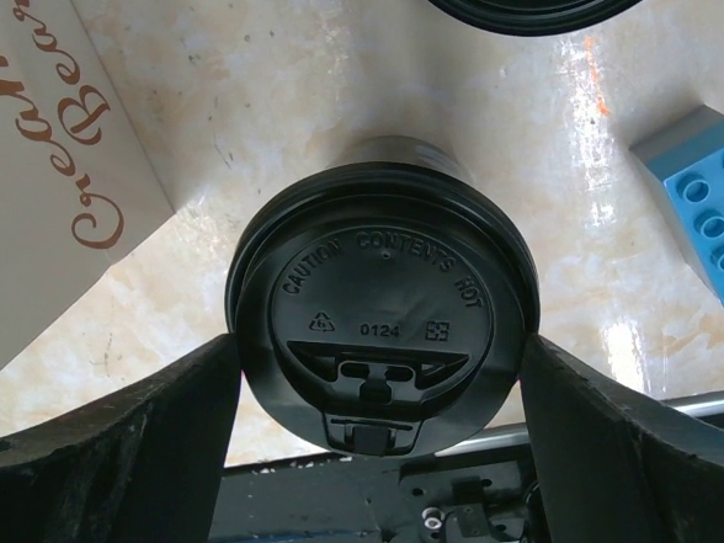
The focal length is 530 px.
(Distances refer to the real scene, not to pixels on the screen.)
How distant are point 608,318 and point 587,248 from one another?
40 millimetres

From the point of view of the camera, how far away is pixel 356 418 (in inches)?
5.75

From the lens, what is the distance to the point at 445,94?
0.685 feet

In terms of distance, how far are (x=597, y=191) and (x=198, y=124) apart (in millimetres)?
171

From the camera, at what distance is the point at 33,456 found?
0.228 ft

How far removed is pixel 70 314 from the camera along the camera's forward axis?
29.2cm

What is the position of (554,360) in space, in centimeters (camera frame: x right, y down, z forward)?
(4.4, 2.0, 11.9)

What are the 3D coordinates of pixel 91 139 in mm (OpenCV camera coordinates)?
(-102, -50, 207)

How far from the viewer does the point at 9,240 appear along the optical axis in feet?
0.541

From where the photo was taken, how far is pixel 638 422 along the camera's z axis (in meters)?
0.083

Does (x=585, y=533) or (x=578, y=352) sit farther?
(x=578, y=352)

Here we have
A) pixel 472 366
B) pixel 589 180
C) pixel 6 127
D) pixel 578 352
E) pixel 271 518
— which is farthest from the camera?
pixel 271 518

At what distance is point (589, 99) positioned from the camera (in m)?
0.202

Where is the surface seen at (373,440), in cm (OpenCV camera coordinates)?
(0.4, 4.7, 14.9)

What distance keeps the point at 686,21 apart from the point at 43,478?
0.227 meters

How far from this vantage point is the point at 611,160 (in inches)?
8.34

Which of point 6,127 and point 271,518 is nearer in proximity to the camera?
point 6,127

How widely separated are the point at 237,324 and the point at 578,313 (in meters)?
0.174

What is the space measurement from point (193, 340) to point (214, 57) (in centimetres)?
14.6

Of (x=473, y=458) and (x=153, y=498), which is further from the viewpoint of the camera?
(x=473, y=458)

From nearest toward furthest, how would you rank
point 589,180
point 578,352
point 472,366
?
1. point 472,366
2. point 589,180
3. point 578,352

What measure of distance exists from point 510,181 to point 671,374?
0.444 feet

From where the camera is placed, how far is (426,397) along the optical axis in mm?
145
